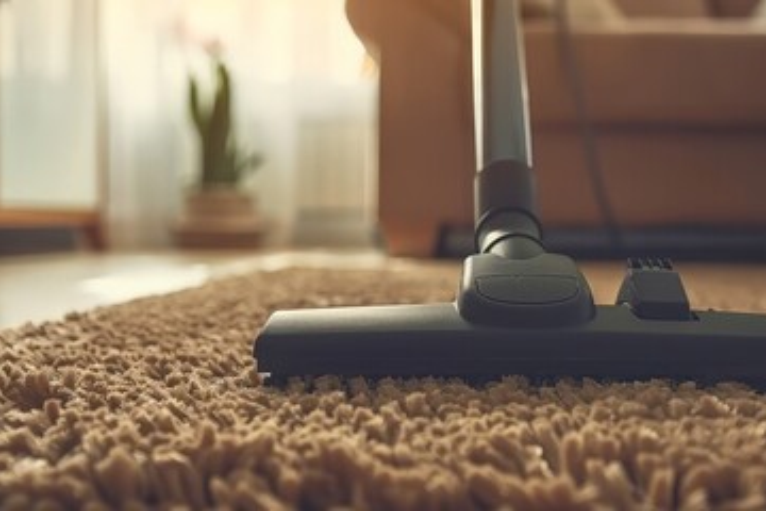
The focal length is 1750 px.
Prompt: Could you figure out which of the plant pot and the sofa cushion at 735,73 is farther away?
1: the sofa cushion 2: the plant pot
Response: 2

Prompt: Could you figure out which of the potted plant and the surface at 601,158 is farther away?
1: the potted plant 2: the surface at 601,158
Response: 1

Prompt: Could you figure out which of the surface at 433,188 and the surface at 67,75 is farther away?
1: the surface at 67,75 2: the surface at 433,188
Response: 1

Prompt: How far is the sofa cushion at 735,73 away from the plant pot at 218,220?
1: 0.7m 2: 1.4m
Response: 2

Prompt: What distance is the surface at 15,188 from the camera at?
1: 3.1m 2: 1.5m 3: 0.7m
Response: 1

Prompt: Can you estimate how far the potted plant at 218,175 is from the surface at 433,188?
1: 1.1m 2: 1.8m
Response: 1

